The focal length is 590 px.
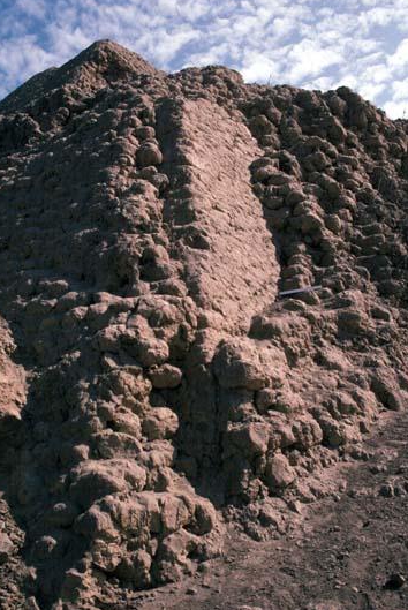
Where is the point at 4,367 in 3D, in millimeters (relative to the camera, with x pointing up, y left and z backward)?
(-443, 1421, -4188)

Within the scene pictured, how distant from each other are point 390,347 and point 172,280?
2459 millimetres

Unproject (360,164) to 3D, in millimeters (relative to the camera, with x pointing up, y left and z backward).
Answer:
(1782, -1983, -7626)

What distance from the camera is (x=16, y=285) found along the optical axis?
4860 millimetres

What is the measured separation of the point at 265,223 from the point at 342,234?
99 centimetres

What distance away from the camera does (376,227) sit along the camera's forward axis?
6.86 metres

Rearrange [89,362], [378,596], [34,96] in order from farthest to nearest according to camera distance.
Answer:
1. [34,96]
2. [89,362]
3. [378,596]

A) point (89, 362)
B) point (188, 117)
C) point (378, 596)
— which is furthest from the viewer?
point (188, 117)

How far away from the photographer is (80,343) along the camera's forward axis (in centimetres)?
431

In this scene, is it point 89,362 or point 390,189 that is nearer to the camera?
point 89,362

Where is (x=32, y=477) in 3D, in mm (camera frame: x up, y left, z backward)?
(-1107, 1096, -3748)

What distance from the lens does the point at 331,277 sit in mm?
6094

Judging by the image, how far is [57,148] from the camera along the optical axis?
6331 millimetres

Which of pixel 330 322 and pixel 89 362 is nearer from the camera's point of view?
pixel 89 362

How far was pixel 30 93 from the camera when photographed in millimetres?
11066

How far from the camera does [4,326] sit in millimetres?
4499

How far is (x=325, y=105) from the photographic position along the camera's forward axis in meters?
7.90

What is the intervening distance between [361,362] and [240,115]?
356 cm

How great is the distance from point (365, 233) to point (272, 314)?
2165 millimetres

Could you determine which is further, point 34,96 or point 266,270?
point 34,96

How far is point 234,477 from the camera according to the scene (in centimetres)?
409

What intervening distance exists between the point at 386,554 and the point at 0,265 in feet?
12.3

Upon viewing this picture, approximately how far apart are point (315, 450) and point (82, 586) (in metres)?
2.05
